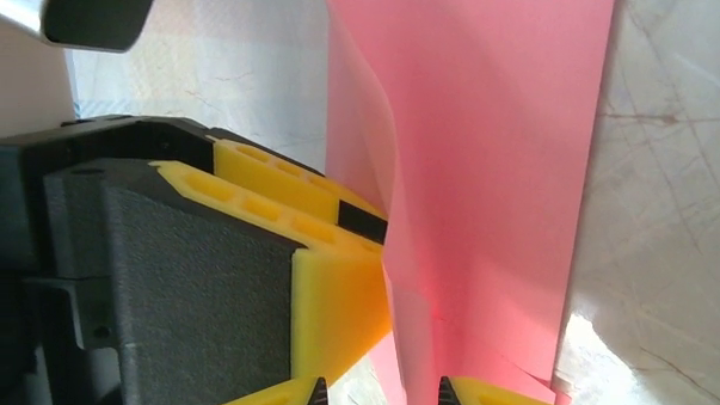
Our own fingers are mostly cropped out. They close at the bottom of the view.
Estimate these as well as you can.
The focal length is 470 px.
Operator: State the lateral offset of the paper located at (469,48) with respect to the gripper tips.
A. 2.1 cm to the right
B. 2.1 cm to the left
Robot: A
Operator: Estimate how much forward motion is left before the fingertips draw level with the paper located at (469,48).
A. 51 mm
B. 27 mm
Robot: A
